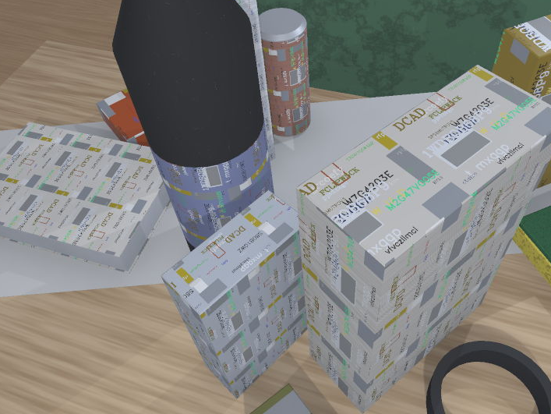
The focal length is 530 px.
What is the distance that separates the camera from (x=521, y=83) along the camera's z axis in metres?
0.395

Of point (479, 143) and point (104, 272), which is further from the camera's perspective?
point (104, 272)

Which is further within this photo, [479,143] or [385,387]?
[385,387]

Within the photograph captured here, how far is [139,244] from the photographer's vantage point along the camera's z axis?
1.684ft

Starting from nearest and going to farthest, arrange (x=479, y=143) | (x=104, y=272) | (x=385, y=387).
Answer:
(x=479, y=143) < (x=385, y=387) < (x=104, y=272)

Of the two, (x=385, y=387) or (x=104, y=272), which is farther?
(x=104, y=272)

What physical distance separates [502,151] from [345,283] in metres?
0.106

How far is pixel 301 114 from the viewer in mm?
571

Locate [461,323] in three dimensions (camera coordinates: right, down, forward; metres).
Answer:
(0.158, 0.099, 0.444)

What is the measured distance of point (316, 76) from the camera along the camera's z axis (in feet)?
3.610

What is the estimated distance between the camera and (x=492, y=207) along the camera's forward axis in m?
0.287

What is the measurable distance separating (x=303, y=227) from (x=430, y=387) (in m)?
0.191

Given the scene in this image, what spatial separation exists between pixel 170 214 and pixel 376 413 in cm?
27.5

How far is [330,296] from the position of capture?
1.036 ft

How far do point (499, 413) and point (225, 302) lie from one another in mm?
237

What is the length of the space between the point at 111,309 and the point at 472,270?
31.3cm

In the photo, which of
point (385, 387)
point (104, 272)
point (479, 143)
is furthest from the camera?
point (104, 272)

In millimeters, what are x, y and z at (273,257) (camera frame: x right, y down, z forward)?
(-1, 32, 331)

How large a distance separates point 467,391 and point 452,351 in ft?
0.115

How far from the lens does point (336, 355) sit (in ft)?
1.229

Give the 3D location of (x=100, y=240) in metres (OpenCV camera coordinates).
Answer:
(-0.162, 0.031, 0.492)

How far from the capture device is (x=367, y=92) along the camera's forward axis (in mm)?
1086

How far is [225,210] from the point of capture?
408mm
